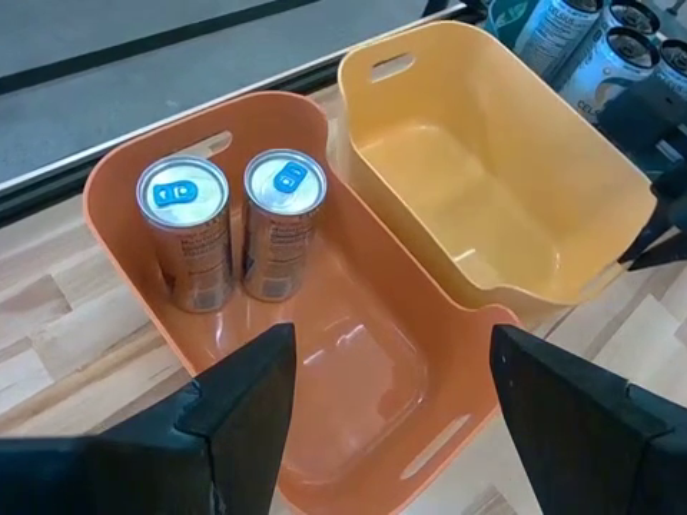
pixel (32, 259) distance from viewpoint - 37 centimeters
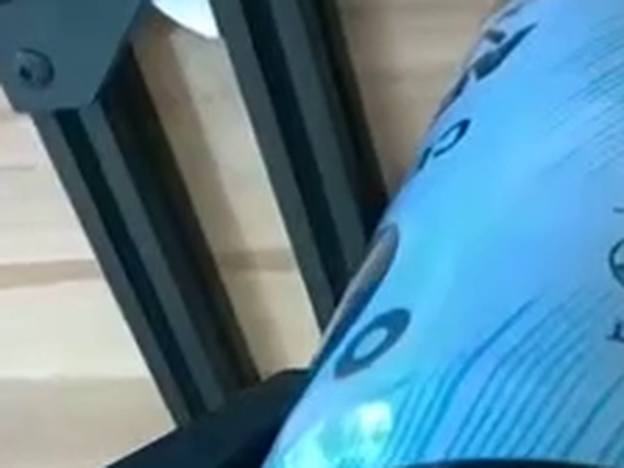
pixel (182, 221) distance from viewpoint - 26 centimeters
